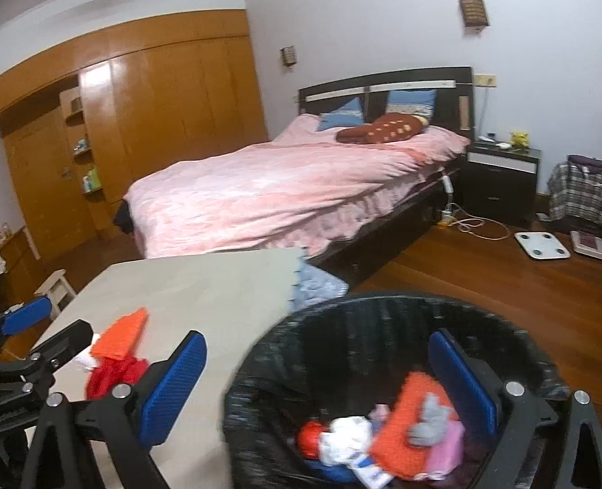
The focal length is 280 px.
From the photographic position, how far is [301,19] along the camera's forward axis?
235.5cm

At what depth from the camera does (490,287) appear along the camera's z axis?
0.992 m

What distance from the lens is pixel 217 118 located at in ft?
10.630

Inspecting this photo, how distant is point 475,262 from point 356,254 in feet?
2.092

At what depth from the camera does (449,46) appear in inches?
57.33

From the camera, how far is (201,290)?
473mm

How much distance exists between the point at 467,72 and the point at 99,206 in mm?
3952

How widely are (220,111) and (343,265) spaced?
3.077 meters

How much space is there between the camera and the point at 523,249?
1.157 metres

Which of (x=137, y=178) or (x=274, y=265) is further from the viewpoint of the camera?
(x=137, y=178)

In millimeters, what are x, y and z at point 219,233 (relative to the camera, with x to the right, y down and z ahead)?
(-242, -34, 799)

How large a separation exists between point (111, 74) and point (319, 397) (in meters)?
3.577

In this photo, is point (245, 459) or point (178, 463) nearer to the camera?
point (245, 459)

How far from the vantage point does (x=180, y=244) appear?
743 mm

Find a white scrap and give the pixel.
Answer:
(85,360)

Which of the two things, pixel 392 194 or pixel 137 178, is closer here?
pixel 392 194

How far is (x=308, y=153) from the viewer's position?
1.510 meters

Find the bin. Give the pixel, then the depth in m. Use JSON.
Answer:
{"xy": [362, 319], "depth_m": 0.366}

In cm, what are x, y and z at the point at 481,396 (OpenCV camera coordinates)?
(5.4, 4.6, 6.1)
